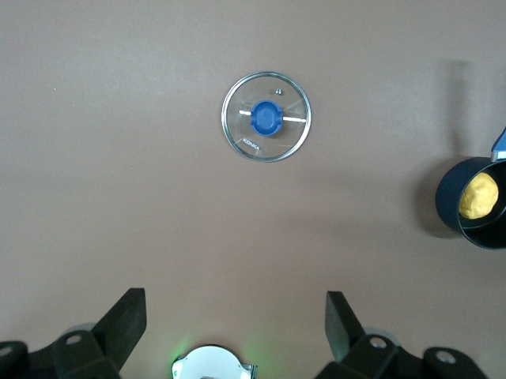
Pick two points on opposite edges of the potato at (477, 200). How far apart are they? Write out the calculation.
Real size ~ 8.5 cm
Endpoints: (465, 218), (492, 179)
Apparent size = sqrt((492 - 465)**2 + (218 - 179)**2) = 47 px
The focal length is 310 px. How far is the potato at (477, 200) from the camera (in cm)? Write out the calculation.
Distance from the camera = focal length * real size / apparent size = 310 * 8.5 / 47 = 56.1 cm
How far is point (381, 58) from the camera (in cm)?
56.8
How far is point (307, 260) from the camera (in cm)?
66.2
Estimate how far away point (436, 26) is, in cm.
55.4
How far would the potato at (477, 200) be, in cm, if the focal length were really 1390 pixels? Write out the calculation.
Distance from the camera = focal length * real size / apparent size = 1390 * 8.5 / 47 = 251.4 cm
